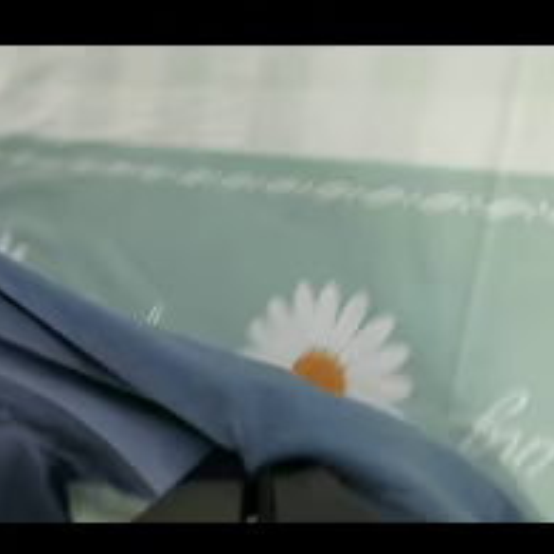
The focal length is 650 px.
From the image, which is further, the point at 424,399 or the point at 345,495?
the point at 424,399

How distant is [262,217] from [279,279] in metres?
0.04

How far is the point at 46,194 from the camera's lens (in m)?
0.52

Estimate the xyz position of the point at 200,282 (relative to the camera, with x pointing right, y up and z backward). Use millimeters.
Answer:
(-54, -4, -456)

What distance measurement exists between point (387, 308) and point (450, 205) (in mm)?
70

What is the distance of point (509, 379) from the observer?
1.201ft

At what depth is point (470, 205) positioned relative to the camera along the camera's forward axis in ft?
1.25

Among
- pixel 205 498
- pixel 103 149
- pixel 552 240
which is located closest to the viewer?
pixel 205 498

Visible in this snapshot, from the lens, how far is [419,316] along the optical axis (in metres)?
0.39

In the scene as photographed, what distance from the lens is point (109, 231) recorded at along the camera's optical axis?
491mm

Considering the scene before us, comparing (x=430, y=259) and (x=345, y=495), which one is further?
(x=430, y=259)

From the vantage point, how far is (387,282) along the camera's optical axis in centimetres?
39.9

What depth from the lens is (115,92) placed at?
1.628 ft

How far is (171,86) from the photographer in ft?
1.55

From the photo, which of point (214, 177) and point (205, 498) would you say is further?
point (214, 177)

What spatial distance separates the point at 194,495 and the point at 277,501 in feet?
0.06

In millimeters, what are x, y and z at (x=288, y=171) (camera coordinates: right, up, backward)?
(7, 68, -431)

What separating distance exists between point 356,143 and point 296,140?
4.1 centimetres

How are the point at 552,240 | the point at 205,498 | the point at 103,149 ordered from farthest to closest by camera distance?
1. the point at 103,149
2. the point at 552,240
3. the point at 205,498

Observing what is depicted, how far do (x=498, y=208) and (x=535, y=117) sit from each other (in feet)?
0.17

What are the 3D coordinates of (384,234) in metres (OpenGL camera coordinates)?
(0.066, 0.026, -0.402)

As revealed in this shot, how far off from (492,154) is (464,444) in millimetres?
166

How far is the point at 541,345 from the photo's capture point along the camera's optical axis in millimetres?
361
